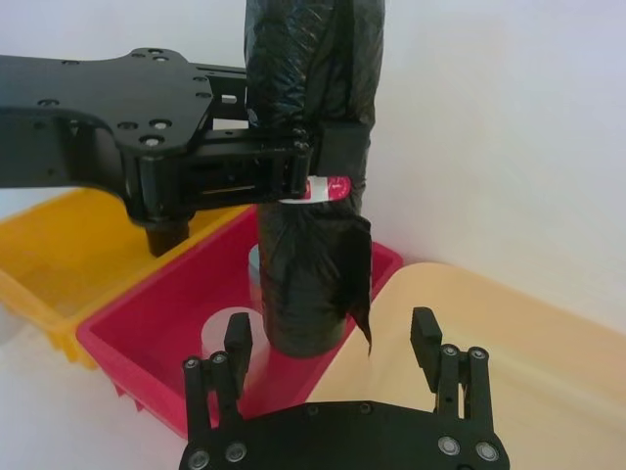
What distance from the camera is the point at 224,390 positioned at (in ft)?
0.435

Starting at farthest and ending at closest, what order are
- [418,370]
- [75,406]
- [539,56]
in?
1. [418,370]
2. [75,406]
3. [539,56]

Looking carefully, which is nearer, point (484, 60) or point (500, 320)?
point (484, 60)

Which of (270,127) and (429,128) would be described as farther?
(429,128)

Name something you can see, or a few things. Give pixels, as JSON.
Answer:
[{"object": "red-and-white label band", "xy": [328, 189]}]

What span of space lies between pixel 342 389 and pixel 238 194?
251 millimetres

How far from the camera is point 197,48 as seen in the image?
0.413m

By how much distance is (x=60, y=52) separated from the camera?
540 mm

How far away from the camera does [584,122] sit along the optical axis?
0.271 metres

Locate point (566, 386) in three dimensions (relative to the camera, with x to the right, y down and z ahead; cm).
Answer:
(23.8, 14.3, 35.8)

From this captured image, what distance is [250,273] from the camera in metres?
0.350

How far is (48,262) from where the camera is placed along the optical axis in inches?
16.82

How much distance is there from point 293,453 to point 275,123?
0.328ft

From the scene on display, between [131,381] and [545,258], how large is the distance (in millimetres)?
340

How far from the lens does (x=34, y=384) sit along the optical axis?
1.059 ft

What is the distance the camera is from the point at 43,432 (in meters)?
0.293

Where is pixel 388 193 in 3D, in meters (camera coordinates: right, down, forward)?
(0.074, -0.040, 0.378)

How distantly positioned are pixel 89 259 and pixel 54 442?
0.210 metres
